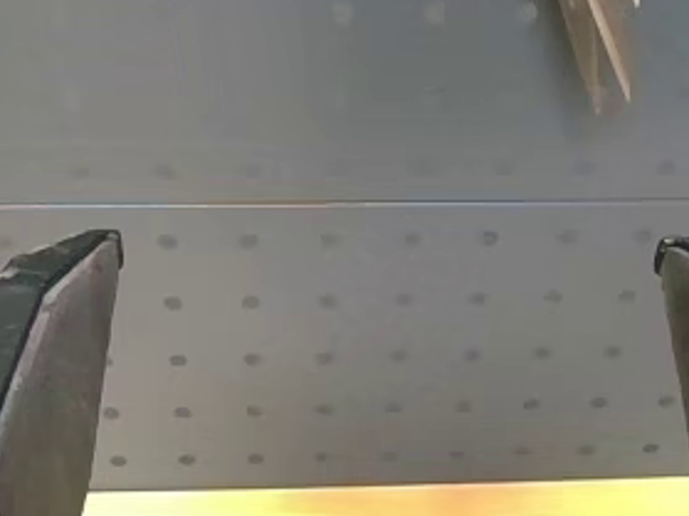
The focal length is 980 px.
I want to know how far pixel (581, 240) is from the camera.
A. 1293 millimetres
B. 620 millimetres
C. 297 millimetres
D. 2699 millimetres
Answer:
C.
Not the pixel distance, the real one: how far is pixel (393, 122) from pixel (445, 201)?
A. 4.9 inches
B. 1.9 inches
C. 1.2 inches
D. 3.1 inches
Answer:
C.
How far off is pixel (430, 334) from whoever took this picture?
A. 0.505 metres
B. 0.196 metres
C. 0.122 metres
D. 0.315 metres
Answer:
D.
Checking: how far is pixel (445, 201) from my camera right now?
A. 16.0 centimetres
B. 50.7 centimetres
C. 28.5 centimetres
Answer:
C.
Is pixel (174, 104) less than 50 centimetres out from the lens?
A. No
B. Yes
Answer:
B.
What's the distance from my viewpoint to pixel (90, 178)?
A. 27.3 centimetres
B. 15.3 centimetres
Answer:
A.
